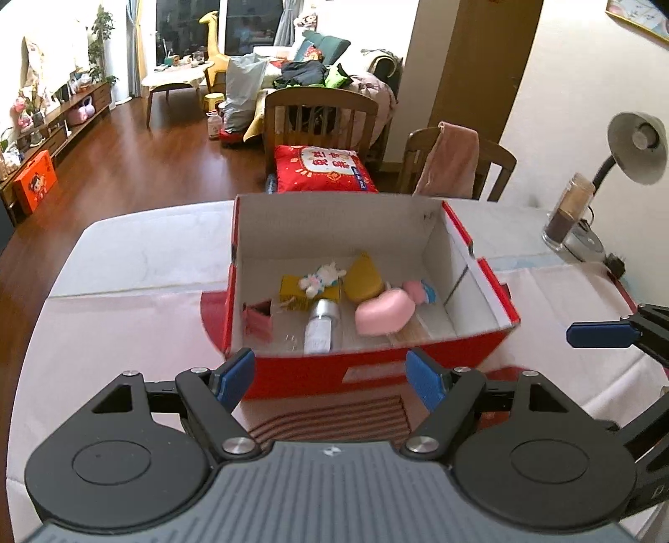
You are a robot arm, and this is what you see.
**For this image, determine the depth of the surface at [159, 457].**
Maybe 0.050 m.

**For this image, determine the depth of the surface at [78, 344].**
Maybe 0.292 m.

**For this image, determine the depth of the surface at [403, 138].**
Maybe 2.043 m.

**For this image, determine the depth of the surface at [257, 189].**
Maybe 1.879 m.

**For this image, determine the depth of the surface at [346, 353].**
Maybe 0.227 m.

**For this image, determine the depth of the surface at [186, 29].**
Maybe 2.903 m.

